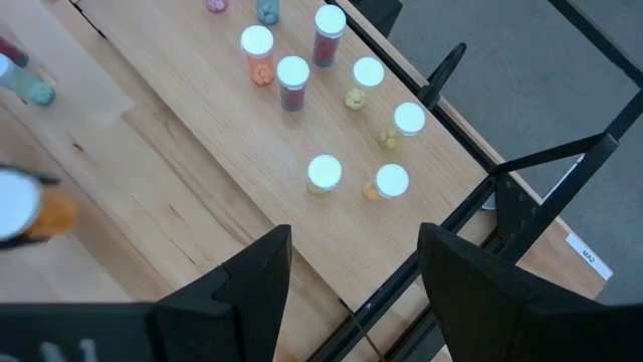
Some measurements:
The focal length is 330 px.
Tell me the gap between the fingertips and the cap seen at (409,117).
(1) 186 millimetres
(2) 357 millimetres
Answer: 1
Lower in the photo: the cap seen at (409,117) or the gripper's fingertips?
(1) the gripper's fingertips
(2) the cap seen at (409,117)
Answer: 1
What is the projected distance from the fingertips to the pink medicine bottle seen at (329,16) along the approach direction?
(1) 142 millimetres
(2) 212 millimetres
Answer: 2
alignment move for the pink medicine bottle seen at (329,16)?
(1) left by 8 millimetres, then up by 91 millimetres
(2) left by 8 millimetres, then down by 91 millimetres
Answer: 1
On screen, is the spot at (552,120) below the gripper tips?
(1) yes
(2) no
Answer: 2
